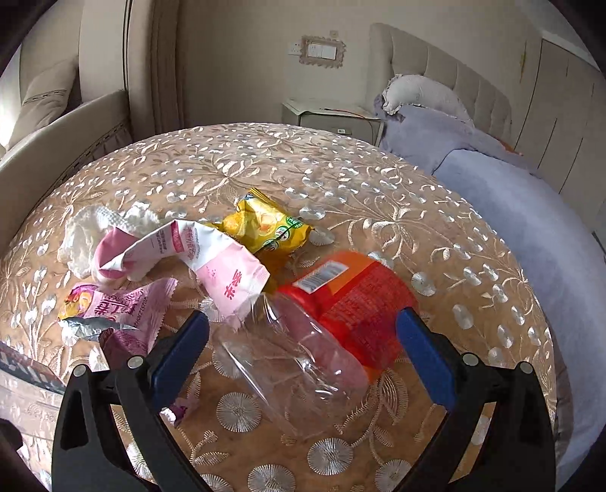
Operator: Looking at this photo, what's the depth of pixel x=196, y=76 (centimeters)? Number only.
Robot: 91.2
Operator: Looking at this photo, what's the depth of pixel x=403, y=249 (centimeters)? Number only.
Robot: 20.8
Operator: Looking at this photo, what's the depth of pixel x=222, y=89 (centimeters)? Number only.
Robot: 102.3
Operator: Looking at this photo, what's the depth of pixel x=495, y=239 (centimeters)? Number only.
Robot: 24.5
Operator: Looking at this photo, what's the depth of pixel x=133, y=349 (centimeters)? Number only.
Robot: 9.2
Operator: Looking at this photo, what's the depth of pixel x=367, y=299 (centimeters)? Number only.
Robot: 11.4
